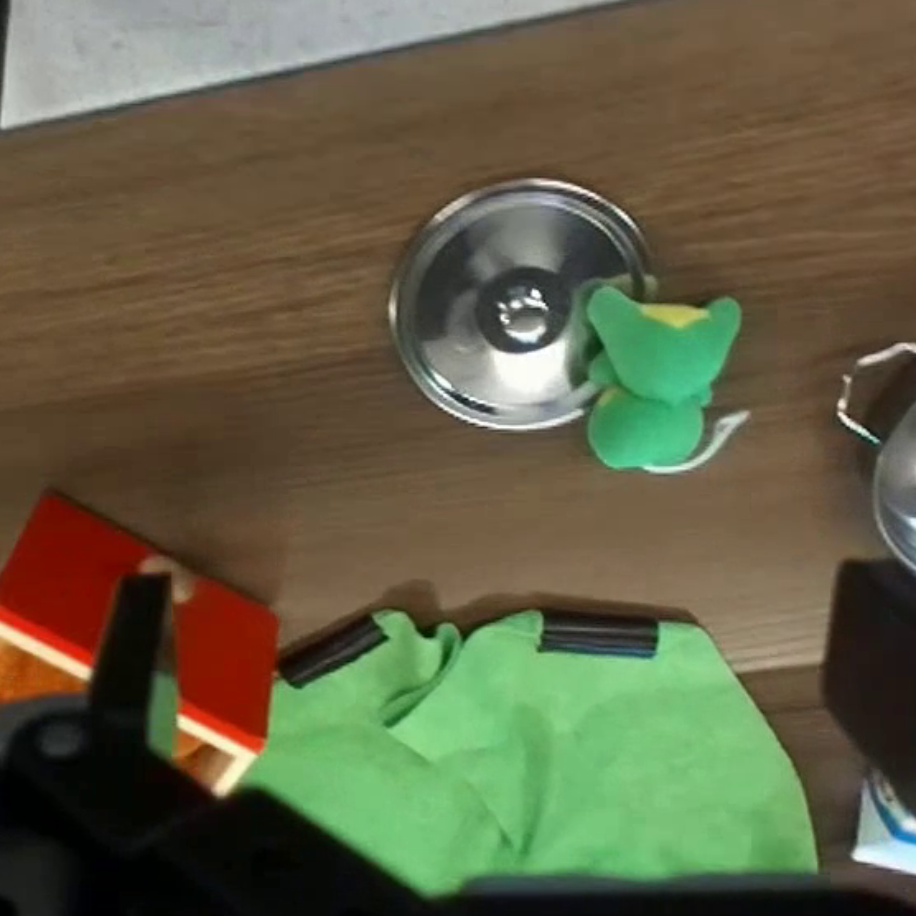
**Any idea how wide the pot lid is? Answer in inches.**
3.1 inches

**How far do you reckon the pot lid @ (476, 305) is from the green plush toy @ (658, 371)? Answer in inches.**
2.9 inches

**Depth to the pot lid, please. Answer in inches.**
18.3 inches

